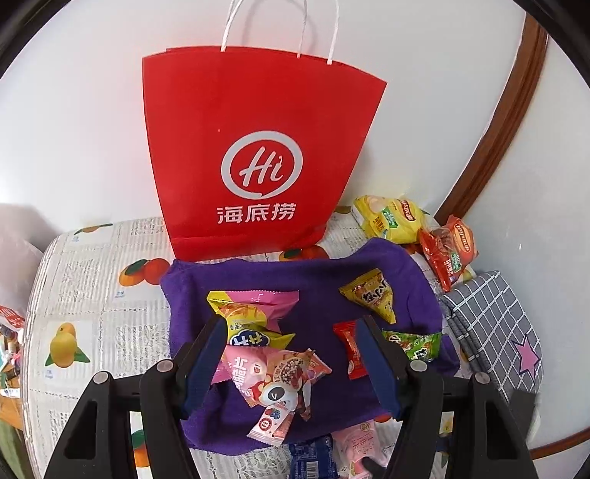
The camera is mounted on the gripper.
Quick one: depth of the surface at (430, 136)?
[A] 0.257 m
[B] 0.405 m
B

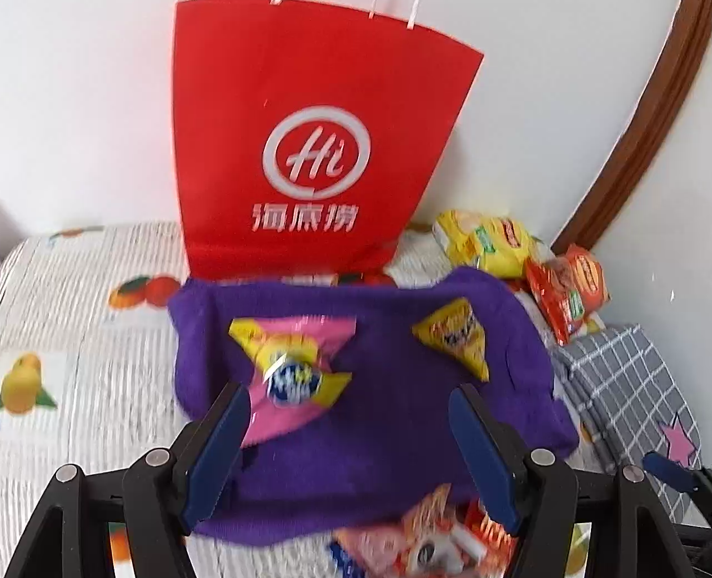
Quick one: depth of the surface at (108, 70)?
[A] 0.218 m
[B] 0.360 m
A

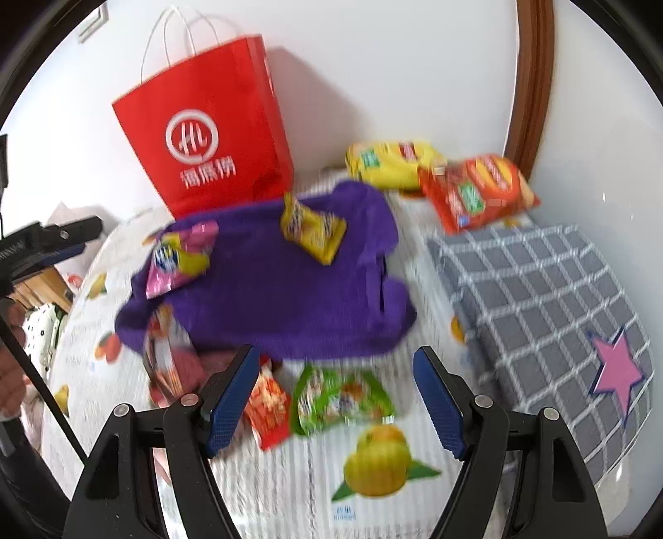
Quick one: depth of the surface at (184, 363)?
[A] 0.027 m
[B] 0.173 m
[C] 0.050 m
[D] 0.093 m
B

